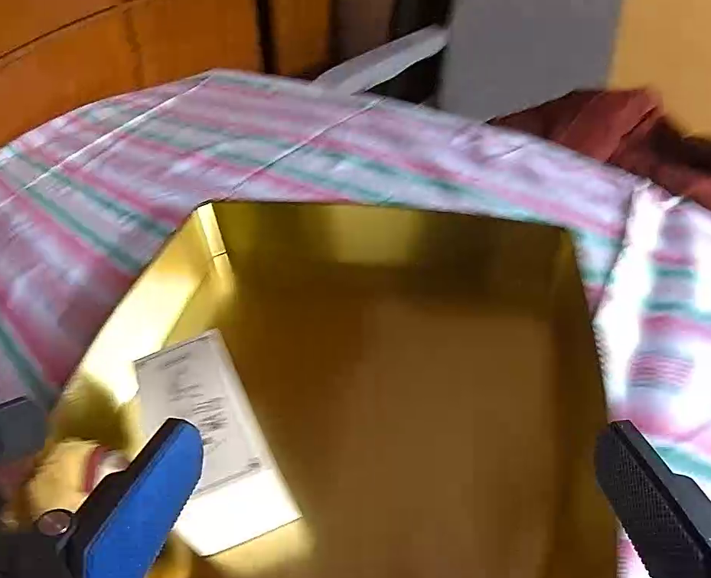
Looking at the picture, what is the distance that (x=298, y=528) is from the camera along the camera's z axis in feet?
0.709

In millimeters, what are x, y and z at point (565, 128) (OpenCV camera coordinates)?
(268, -209, 541)

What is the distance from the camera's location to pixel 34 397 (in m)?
0.280

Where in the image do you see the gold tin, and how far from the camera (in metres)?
[399, 400], 0.270 metres

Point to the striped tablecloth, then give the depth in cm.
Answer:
[277, 147], 51.5 cm

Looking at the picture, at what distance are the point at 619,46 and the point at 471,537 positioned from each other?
935 millimetres

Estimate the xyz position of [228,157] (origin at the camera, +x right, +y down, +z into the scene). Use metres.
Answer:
(-0.147, -0.149, 0.512)

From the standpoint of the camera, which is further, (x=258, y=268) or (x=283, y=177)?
(x=283, y=177)

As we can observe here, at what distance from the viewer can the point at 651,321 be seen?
0.980 feet

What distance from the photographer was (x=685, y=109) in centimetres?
71.6

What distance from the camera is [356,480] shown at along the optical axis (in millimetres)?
235

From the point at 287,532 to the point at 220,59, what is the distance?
1.124 metres

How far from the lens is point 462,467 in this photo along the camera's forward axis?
23.5 centimetres

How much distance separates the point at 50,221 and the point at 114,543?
0.504 meters

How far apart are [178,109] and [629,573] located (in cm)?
74.9

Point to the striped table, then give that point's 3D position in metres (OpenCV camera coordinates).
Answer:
[322, 153], at (-0.037, -0.146, 0.495)

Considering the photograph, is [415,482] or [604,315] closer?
[415,482]

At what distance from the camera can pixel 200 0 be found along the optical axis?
907 millimetres

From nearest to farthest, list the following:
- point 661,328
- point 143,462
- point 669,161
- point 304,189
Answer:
point 143,462, point 661,328, point 304,189, point 669,161

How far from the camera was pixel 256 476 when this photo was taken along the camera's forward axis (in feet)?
0.593
